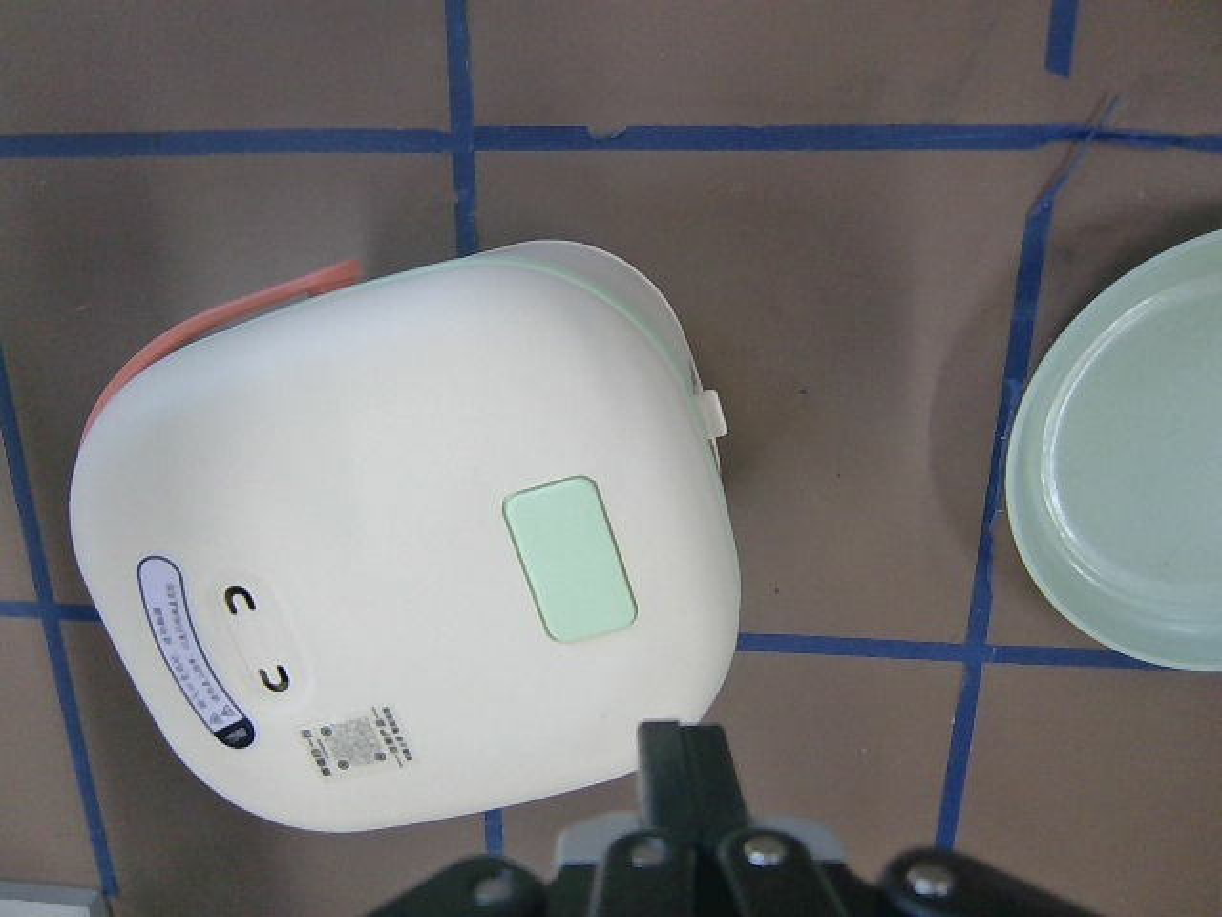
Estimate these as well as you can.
**Question:** How wide is the button at (x=566, y=558), for grasping purposes?
**Answer:** 2.6cm.

**Question:** Need to know how long the button at (x=566, y=558) is before moving on.
**Answer:** 4.5cm.

